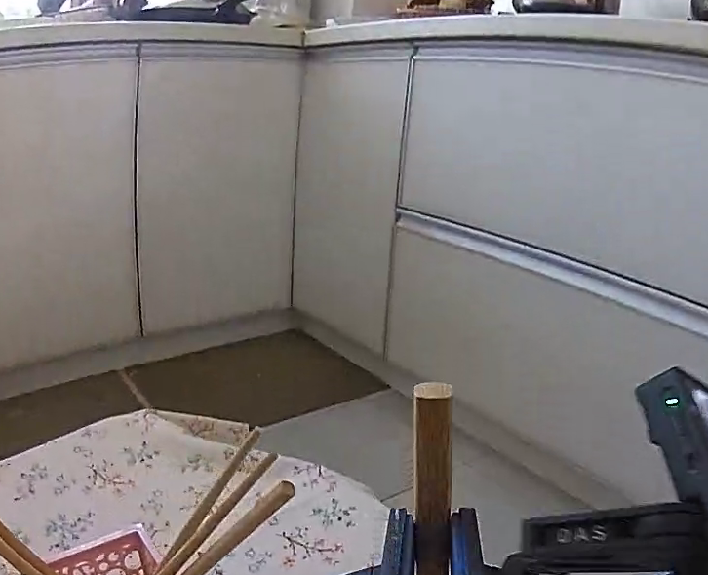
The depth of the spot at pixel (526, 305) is 0.943 m.
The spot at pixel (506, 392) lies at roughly 1.003 m from the camera.
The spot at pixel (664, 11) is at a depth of 1.194 m.
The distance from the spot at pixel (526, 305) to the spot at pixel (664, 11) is 0.876 m.
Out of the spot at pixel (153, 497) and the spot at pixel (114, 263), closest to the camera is the spot at pixel (153, 497).
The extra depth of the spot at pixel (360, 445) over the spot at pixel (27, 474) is 0.589 m.
